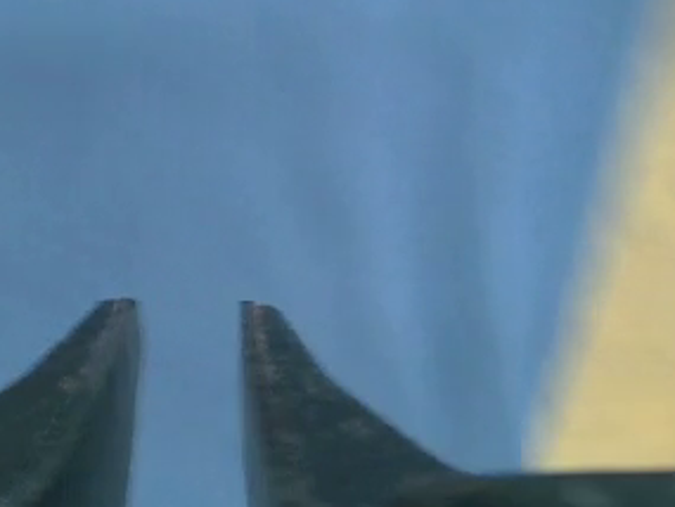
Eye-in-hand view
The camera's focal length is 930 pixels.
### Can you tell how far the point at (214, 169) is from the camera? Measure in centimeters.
27.7

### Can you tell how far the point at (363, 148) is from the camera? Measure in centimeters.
29.7

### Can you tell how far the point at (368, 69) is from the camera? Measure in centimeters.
29.1

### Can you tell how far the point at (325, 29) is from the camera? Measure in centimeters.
28.1

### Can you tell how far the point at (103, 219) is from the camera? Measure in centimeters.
26.6

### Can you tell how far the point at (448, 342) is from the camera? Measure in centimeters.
33.0

